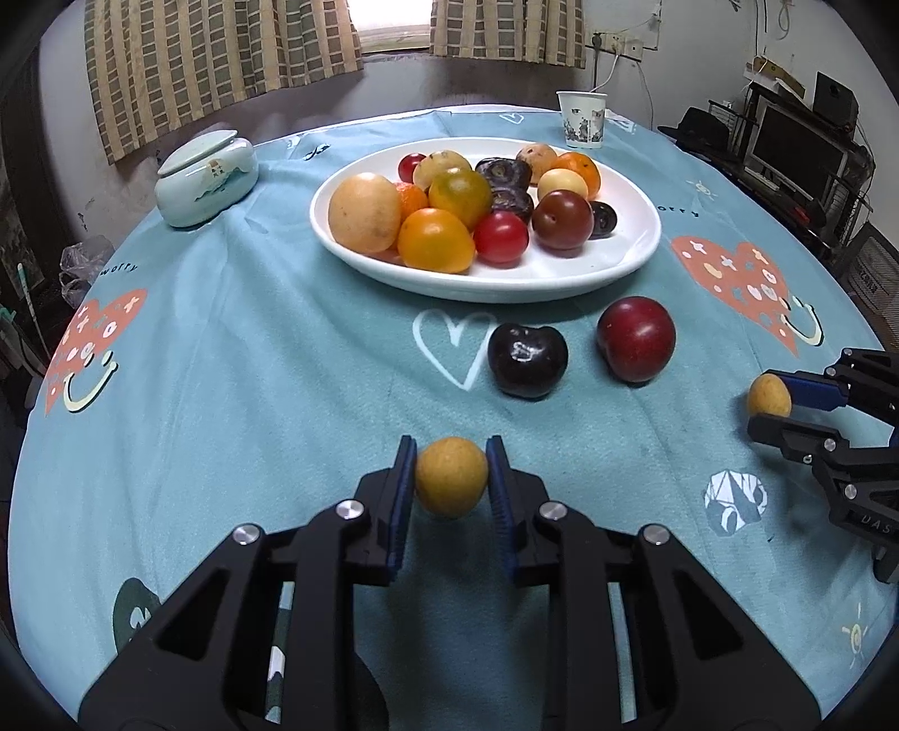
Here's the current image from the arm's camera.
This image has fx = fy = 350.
Operator: Moving the lidded ceramic jar horizontally to reach the small yellow fruit near x=451, y=478: right or left?
Robot: right
Operator: For the red plum near x=636, y=339 to reach the paper cup, which vertical direction in the image does it need to move?
Robot: up
Operator: If the robot picked up the dark plum near x=527, y=360 and set it down at the paper cup, would the object move farther from the camera or closer to the camera?
Robot: farther
